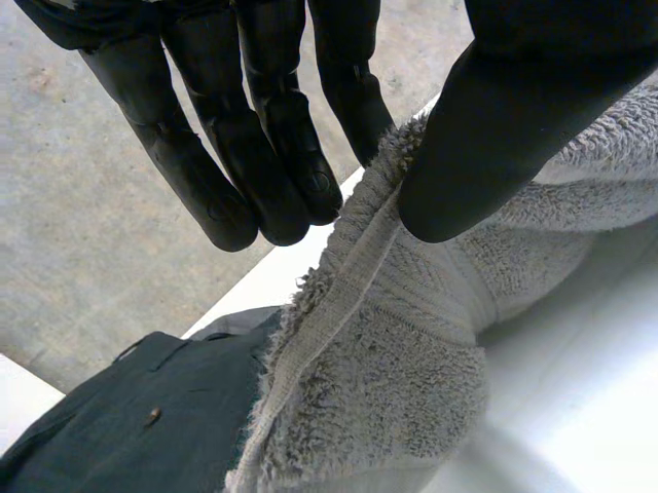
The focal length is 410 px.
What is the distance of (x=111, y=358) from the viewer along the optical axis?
657 millimetres

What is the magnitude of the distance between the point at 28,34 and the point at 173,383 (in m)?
0.509

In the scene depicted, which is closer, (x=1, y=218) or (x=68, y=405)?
(x=68, y=405)

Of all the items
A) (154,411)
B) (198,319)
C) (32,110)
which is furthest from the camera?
(198,319)

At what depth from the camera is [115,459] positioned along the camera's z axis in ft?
0.950

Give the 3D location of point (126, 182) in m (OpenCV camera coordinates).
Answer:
(-0.309, -0.103, 0.611)

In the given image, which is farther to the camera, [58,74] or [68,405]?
[58,74]

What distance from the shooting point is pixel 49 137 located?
22.08 inches

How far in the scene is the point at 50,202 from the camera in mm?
578

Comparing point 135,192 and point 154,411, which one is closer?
point 154,411

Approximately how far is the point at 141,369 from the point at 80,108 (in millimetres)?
393

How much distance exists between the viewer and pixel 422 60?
779mm

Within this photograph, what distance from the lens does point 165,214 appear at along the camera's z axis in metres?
0.641

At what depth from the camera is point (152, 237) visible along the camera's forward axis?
642 millimetres

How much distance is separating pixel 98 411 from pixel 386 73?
2.286 feet

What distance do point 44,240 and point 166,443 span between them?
0.452 m

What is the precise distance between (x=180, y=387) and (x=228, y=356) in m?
0.046

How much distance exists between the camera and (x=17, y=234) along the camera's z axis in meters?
0.572

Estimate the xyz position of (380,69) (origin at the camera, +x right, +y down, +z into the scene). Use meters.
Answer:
(0.095, -0.338, 0.752)

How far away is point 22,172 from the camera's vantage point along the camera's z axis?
558 mm

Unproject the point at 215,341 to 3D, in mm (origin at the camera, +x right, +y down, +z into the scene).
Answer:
(-116, 93, 408)

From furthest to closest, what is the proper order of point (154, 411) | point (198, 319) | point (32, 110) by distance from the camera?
point (198, 319) → point (32, 110) → point (154, 411)

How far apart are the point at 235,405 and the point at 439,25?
30.91 inches
